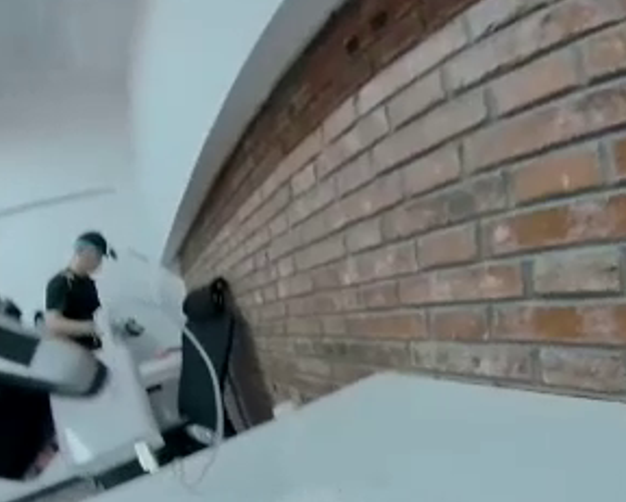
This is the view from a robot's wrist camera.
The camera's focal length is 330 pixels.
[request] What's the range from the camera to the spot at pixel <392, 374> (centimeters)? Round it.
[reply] 61 centimeters
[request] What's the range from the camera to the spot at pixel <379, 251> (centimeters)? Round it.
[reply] 62 centimeters
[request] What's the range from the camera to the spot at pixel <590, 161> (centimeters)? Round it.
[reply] 30 centimeters
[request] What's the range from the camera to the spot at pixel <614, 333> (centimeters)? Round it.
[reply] 28 centimeters
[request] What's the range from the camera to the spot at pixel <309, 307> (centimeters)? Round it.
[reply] 88 centimeters
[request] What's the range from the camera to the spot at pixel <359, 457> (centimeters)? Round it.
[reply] 33 centimeters
